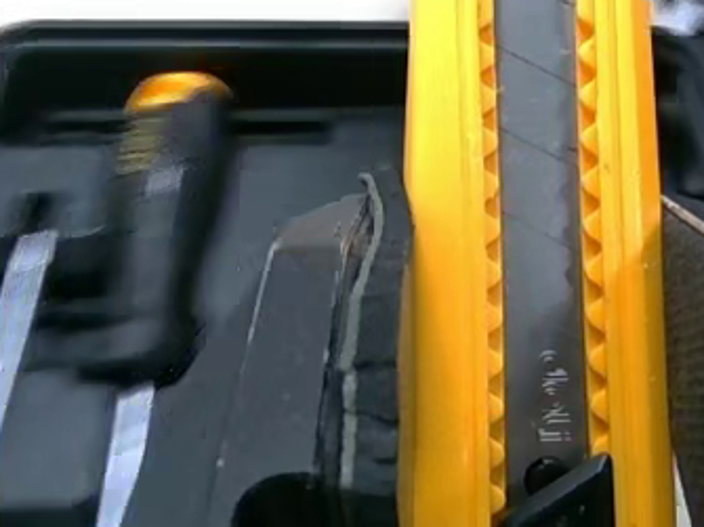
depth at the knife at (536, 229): 4 in
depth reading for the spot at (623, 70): 4 in
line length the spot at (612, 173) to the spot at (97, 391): 5 in
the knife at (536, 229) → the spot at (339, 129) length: 5 in
